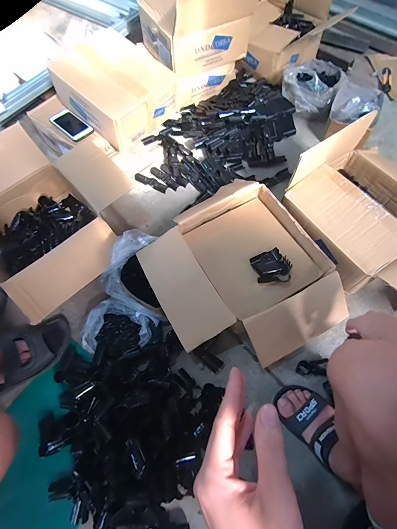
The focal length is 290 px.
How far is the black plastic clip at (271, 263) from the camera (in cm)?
75.1
